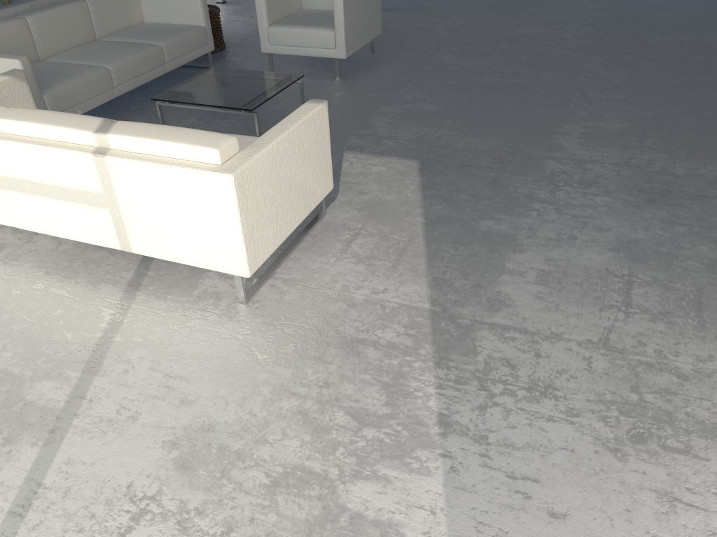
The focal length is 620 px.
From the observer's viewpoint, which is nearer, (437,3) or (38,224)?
(38,224)

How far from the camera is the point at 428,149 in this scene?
369 cm

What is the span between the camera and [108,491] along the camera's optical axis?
1.80m

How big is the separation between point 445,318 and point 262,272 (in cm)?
83

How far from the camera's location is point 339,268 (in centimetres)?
270

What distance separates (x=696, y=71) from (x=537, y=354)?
3601 mm

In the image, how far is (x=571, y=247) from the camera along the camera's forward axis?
276cm

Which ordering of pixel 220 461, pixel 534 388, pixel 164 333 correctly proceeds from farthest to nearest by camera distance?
pixel 164 333 > pixel 534 388 > pixel 220 461

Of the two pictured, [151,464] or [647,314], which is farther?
[647,314]

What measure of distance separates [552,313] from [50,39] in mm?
3954

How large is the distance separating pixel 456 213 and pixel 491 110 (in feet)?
4.72

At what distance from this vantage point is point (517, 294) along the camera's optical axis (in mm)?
2492

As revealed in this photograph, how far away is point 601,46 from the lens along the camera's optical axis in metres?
5.32

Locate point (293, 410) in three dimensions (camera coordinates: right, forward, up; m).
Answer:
(-0.21, 2.03, -0.47)

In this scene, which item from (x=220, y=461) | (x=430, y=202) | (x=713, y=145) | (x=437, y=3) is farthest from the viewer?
(x=437, y=3)

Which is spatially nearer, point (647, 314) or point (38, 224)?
point (647, 314)

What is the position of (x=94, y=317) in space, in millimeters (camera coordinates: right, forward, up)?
(-1055, 2479, -197)

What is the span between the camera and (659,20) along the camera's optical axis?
235 inches

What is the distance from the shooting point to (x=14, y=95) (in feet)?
10.9

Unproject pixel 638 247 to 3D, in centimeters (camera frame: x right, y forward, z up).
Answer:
(124, 274, 9)

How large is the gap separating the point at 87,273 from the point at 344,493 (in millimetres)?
1643

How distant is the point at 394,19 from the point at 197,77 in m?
2.80

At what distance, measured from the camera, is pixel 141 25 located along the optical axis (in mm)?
5033
